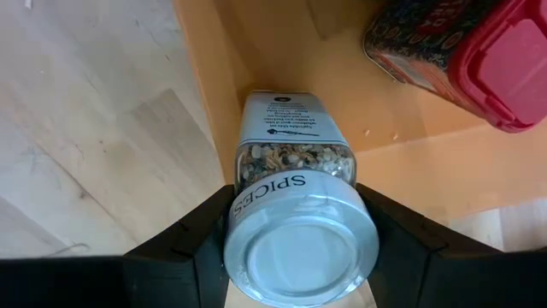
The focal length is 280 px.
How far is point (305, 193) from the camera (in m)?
0.074
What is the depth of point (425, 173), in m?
0.209
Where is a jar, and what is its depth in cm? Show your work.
Location: (301, 248)
Edges: (236, 198), (363, 201)
Span in the image = sqrt((363 - 236)**2 + (201 - 198)**2) = 127 px
Actual span ~ 3.7 cm
Depth = focal length * actual span / span in the image = 280 * 3.7 / 127 = 8.2 cm
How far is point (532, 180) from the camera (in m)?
0.228
